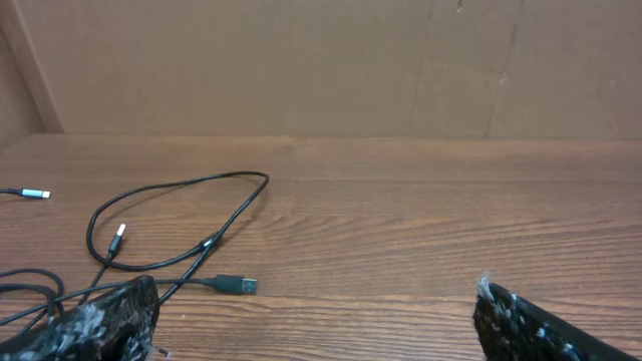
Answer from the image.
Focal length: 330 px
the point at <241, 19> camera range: 53.2 centimeters.
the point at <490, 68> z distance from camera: 56.4 centimeters.
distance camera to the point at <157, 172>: 49.9 centimeters.
